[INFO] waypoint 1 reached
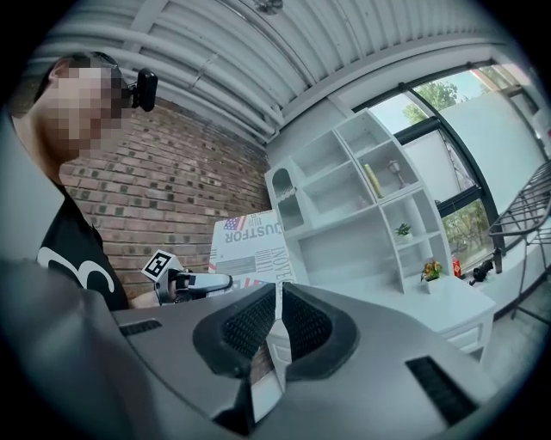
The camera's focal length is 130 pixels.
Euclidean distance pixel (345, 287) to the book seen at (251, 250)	95.4 centimeters
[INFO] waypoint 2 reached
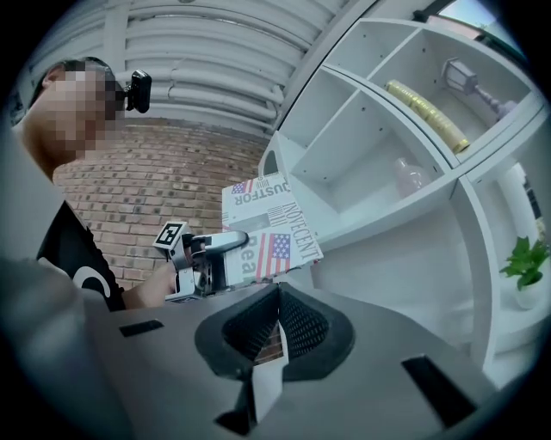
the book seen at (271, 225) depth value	24.9 centimeters
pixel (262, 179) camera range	32.2 centimeters
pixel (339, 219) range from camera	56.0 centimeters
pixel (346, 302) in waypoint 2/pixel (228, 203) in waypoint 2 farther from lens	pixel (228, 203) in waypoint 2
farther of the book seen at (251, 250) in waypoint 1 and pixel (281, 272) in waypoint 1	the book seen at (251, 250) in waypoint 1
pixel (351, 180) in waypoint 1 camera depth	91.7 centimeters
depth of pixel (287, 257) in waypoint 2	21.3 centimeters
